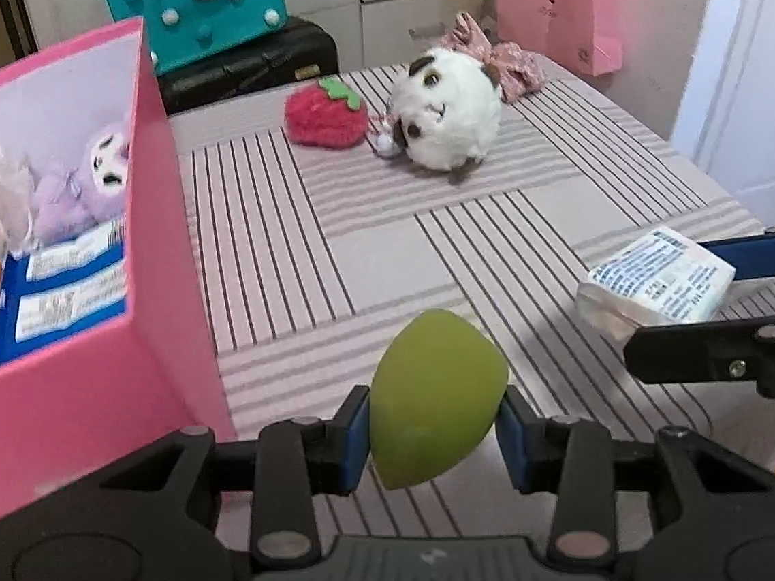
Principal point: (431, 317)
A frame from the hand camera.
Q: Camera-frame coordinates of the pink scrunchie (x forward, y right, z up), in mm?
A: (393, 75, 169)
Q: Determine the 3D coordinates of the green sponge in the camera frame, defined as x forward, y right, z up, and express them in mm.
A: (140, 3, -27)
